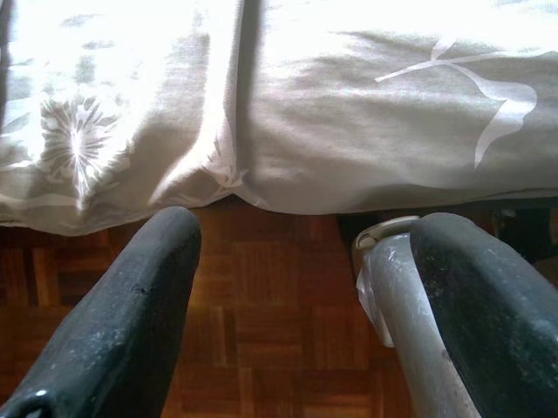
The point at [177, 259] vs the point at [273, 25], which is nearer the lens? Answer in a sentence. Of the point at [177, 259] and the point at [273, 25], nearest the camera position is the point at [177, 259].
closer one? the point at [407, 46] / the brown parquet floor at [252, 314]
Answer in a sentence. Of the point at [407, 46] and the brown parquet floor at [252, 314], nearest the camera position is the point at [407, 46].
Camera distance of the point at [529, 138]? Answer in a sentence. From where the picture was taken, the point at [529, 138] is about 0.216 meters away.
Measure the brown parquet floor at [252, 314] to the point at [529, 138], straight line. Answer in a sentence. distance from the brown parquet floor at [252, 314] to the point at [529, 138] is roughly 0.589 meters
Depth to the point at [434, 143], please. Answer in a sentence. Looking through the camera, the point at [434, 143] is about 0.223 meters away.
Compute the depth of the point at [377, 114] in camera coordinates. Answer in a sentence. The z-distance from the camera to the point at [377, 114] is 0.218 meters.
